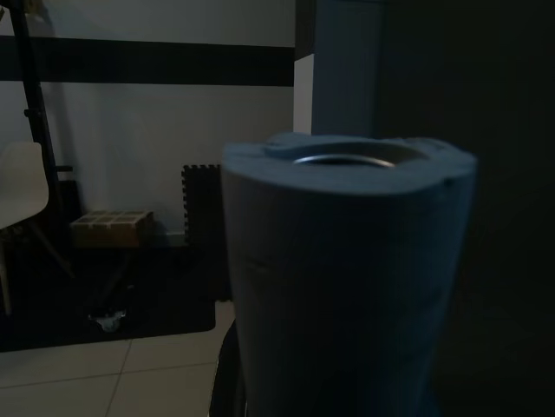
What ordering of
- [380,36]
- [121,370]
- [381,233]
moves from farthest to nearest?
[121,370]
[380,36]
[381,233]

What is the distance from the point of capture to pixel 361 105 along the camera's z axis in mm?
635

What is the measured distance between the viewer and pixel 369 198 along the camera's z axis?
2.30 inches

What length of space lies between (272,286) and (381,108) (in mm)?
611

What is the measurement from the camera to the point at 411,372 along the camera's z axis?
0.240 ft

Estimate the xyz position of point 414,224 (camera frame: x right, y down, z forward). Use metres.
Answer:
(0.024, 0.003, 0.062)

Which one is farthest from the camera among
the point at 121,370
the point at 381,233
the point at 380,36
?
the point at 121,370

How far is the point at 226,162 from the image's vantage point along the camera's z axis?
7.2cm

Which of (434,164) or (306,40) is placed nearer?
(434,164)

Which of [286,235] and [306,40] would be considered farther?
[306,40]

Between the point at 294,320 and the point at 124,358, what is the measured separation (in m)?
1.412

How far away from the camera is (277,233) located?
63 millimetres

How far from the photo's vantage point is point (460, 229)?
0.077m

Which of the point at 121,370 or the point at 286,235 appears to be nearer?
the point at 286,235

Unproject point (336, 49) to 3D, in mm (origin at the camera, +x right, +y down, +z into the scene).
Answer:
(98, -270, 600)

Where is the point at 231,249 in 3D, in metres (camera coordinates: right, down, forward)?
(-0.010, 0.009, 0.075)

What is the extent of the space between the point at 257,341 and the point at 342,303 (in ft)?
0.075

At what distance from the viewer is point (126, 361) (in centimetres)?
124.5

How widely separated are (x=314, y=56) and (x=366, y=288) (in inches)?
23.81

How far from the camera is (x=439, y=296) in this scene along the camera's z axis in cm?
7.2

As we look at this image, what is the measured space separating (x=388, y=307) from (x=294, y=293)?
0.058 ft

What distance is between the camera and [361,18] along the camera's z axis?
1.931 feet
